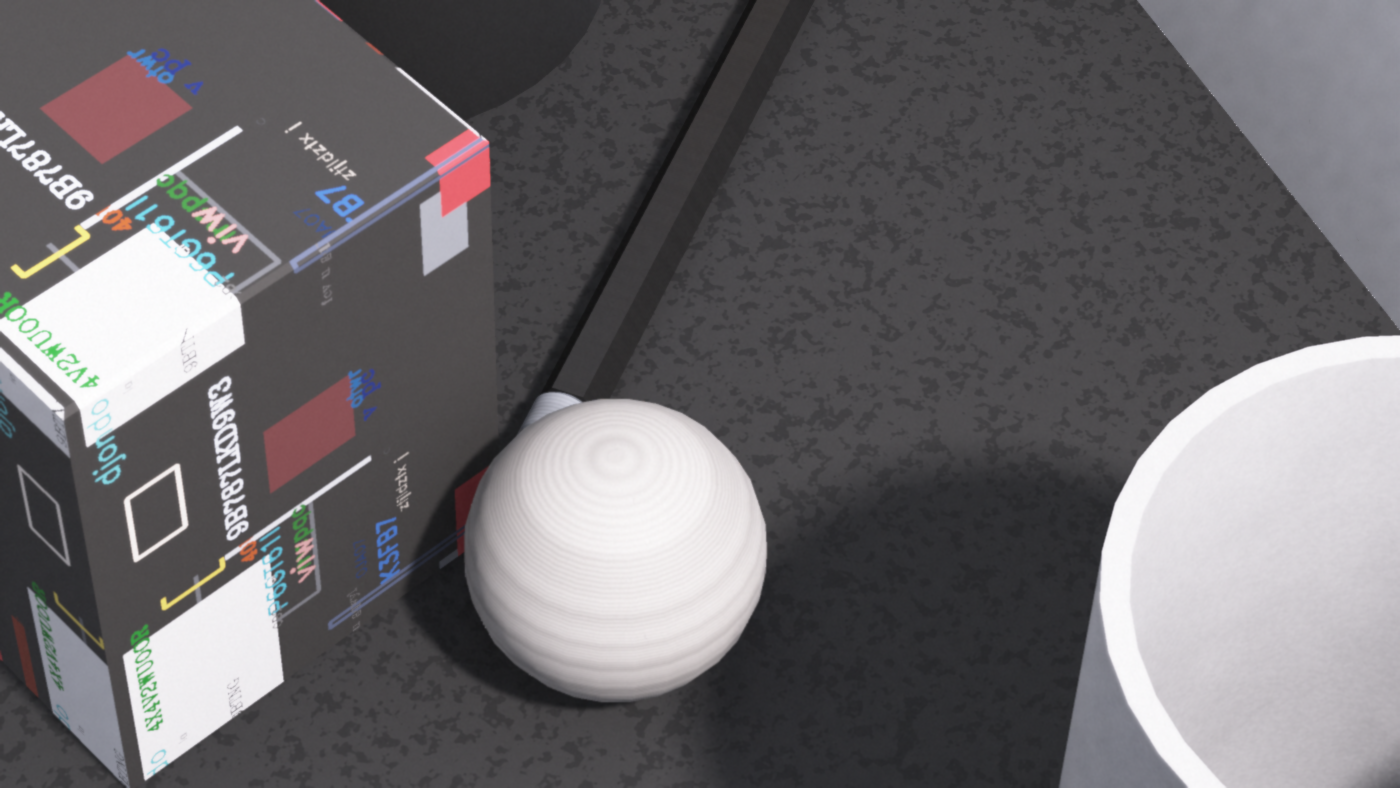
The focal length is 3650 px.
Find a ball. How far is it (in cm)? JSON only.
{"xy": [615, 550], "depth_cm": 46.0}
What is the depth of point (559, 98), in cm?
55.9
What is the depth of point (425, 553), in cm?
49.6
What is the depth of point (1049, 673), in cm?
49.4
